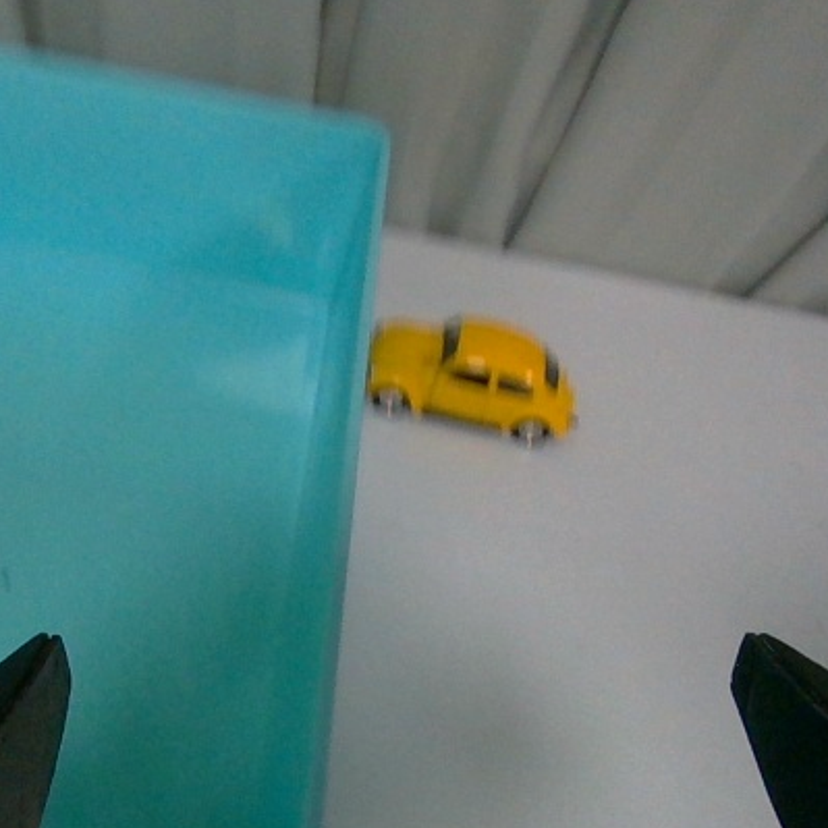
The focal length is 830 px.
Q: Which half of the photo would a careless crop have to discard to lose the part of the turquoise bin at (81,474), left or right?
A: Left.
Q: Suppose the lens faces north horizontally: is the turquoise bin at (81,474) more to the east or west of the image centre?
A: West.
